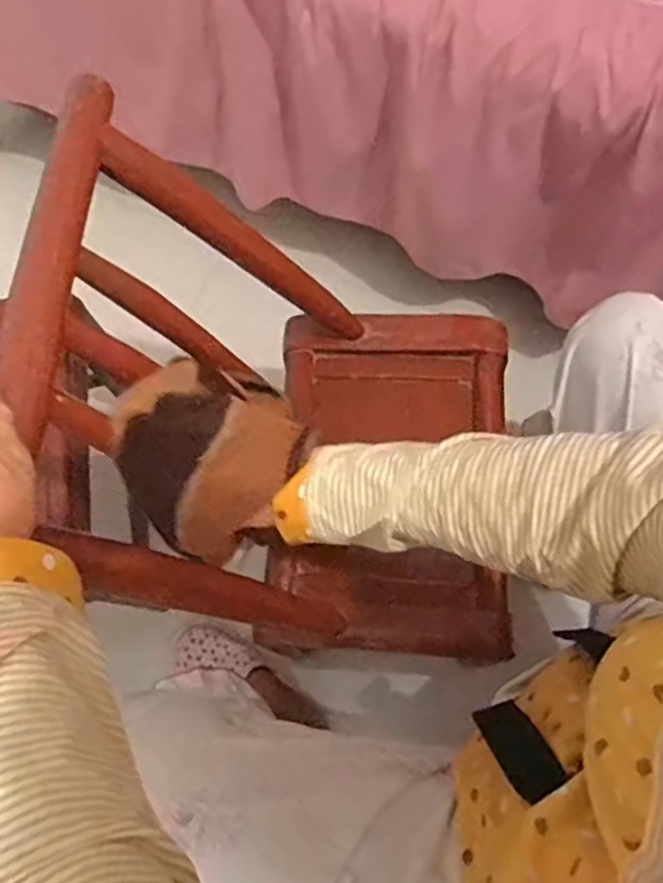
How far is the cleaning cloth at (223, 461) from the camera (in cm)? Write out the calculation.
Opposite edges: (152, 372), (268, 530)
Physical span ≈ 14.4 cm
Span in pixels = √((268 - 152)² + (530 - 372)²) = 196 px
Focal length ≈ 680 px
Distance = focal length × physical span / span in pixels = 680 × 14.4 / 196 = 50.0 cm
